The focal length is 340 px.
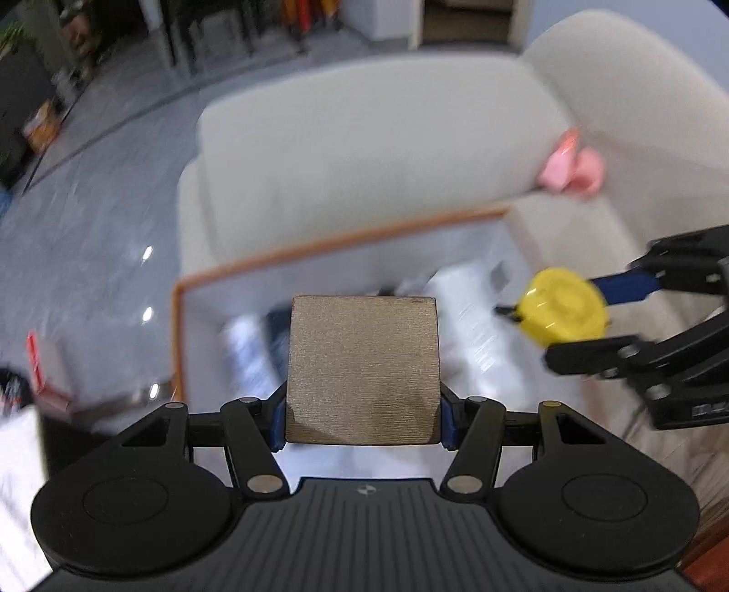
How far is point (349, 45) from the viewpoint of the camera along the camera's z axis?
1.519m

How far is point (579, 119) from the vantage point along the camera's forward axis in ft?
1.267

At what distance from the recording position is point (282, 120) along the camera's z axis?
0.360m

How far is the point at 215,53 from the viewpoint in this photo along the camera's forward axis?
1.637 m

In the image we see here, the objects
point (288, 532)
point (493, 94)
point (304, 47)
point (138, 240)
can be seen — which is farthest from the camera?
point (304, 47)

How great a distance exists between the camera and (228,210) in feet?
1.183

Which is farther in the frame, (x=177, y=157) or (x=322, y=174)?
(x=177, y=157)

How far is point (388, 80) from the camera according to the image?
0.374 meters

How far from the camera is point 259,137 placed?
0.358 metres

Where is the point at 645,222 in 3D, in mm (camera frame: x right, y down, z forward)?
(358, -120, 336)

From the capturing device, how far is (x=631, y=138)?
319mm

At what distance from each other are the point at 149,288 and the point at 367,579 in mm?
1021

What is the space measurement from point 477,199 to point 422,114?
5.31 inches

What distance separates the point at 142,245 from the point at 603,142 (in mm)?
1198

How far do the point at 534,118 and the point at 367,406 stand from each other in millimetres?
504

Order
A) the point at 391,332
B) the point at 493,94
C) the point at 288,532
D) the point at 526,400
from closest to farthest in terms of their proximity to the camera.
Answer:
the point at 288,532
the point at 391,332
the point at 526,400
the point at 493,94

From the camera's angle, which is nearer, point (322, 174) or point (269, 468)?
point (269, 468)

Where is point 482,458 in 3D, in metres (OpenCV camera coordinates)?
(0.024, 0.033, 0.069)

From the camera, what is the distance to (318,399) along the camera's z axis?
0.378 feet

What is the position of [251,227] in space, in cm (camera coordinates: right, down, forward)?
(-14.5, -9.9, 36.9)

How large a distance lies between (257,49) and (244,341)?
221.3 centimetres

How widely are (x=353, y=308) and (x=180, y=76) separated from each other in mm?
2405

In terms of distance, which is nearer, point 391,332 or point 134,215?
point 391,332
